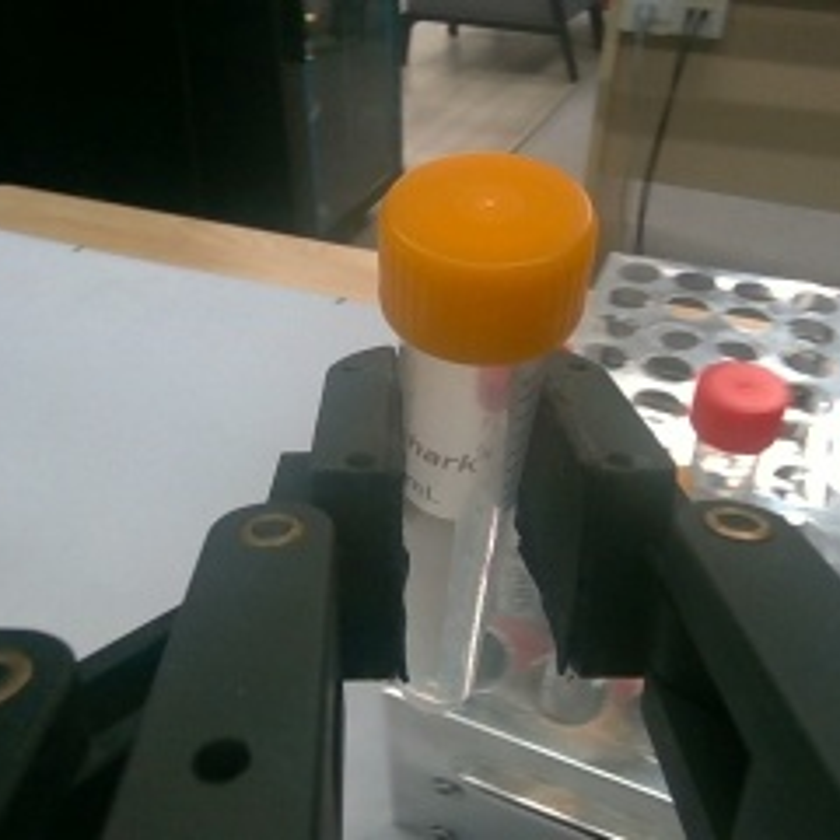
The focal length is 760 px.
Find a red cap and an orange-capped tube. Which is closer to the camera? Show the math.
Red cap: at (736, 411), depth ≈ 16.1 cm
Orange-capped tube: at (484, 215), depth ≈ 6.3 cm
Depths: 6.3 < 16.1
Closer to the camera: orange-capped tube
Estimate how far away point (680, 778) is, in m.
0.071
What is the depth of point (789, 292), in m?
0.318
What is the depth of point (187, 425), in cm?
37.0
